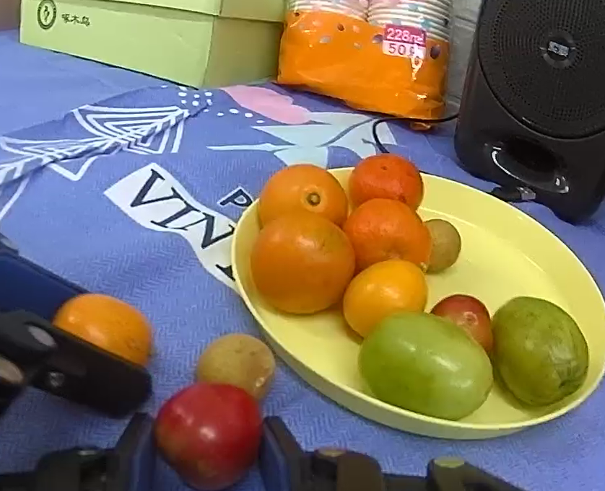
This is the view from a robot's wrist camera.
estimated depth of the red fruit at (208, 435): 123 millimetres
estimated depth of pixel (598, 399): 208 millimetres
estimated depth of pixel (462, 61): 464 millimetres
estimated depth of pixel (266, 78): 480 millimetres
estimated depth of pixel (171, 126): 365 millimetres
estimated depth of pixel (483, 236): 303 millimetres
